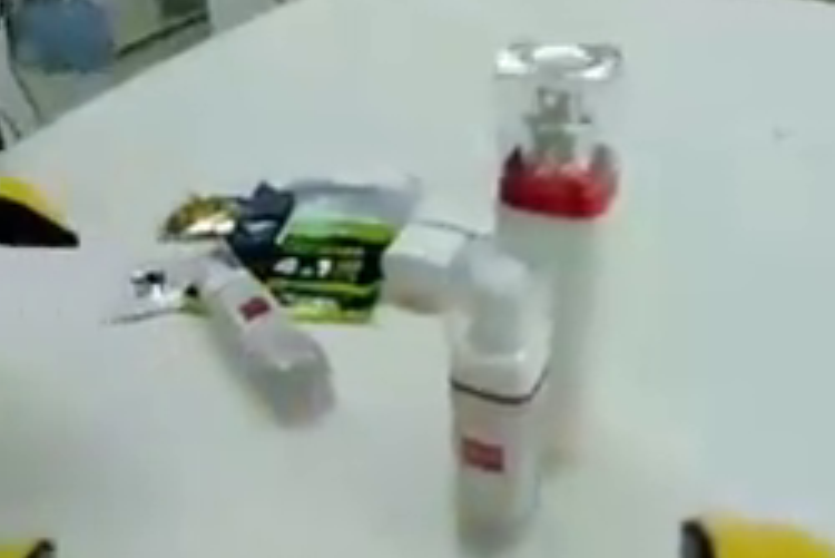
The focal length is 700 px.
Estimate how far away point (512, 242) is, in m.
0.23
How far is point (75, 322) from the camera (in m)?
0.40
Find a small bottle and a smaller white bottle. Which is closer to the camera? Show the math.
Small bottle: pixel (282, 362), depth ~ 30.8 cm
Smaller white bottle: pixel (495, 322), depth ~ 19.9 cm
Depths: 19.9 < 30.8
Closer to the camera: smaller white bottle
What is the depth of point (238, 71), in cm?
77.7
